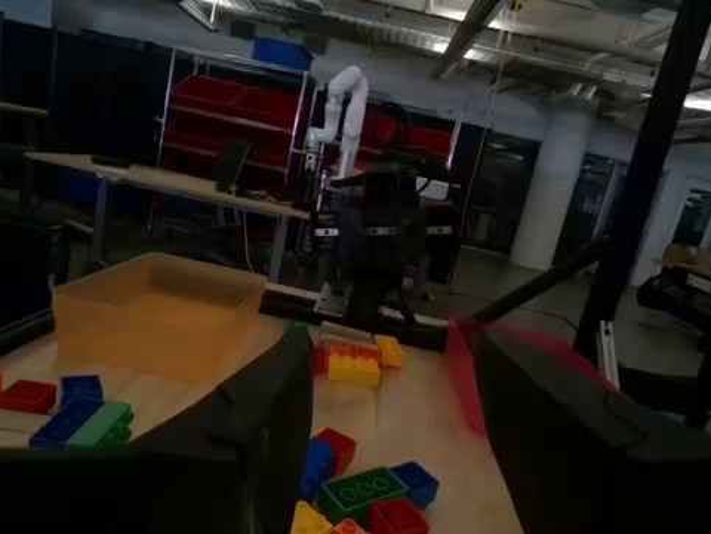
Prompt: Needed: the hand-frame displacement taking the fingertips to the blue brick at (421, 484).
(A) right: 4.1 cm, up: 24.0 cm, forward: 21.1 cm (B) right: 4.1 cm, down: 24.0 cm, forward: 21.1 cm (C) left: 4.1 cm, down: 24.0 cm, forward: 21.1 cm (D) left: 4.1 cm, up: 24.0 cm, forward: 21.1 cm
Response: (B) right: 4.1 cm, down: 24.0 cm, forward: 21.1 cm

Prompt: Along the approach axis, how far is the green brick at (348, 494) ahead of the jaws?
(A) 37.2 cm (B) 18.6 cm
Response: (B) 18.6 cm

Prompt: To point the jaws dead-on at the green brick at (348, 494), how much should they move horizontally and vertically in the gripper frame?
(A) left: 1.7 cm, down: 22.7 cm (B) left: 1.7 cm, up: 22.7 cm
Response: (A) left: 1.7 cm, down: 22.7 cm

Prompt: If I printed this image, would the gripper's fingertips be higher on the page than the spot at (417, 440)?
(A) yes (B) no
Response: (A) yes

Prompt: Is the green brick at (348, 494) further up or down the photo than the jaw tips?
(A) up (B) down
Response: (B) down

